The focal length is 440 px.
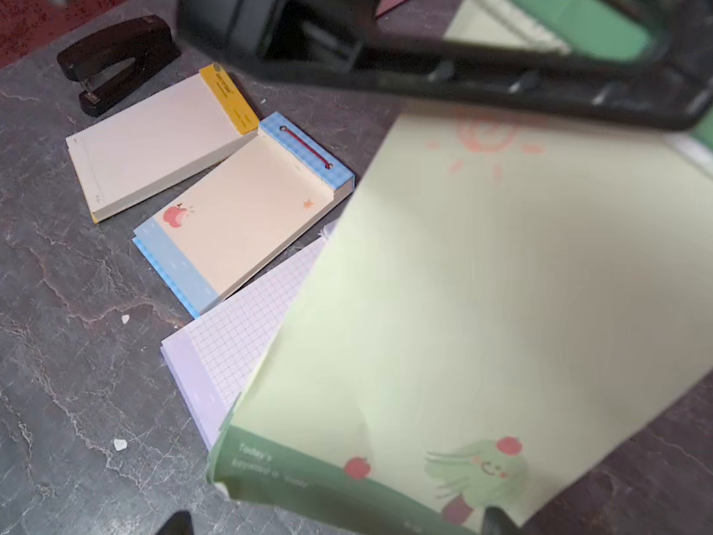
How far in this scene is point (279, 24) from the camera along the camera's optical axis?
68 mm

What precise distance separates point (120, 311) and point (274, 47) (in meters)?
0.283

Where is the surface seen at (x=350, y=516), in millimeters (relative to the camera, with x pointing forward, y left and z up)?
(129, 2, -69)

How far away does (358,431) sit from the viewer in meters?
0.120

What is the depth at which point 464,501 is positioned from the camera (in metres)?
0.127

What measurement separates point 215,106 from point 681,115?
1.169 ft

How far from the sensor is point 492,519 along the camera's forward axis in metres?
0.089

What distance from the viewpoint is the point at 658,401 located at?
0.361 ft

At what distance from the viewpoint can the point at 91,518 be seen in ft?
0.772

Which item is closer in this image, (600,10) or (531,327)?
(600,10)

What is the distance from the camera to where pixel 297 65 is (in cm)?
7.1

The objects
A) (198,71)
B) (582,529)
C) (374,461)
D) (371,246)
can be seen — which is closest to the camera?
(371,246)

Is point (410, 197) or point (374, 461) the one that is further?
point (374, 461)

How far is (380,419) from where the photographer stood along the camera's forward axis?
118 mm

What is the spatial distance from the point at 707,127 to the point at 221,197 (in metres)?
0.299

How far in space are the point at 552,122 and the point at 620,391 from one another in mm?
64

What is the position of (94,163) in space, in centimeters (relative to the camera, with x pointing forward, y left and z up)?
(35.0, 21.4, 7.8)

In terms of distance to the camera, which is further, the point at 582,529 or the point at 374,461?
the point at 582,529

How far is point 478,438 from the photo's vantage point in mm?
119

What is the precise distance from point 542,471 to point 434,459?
0.029 m

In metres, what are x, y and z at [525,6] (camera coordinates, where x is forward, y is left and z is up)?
(0.081, -0.029, 0.042)

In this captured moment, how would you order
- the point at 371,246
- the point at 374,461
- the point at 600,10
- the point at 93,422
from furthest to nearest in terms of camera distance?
the point at 93,422 > the point at 374,461 > the point at 371,246 > the point at 600,10

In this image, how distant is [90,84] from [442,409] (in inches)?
16.78
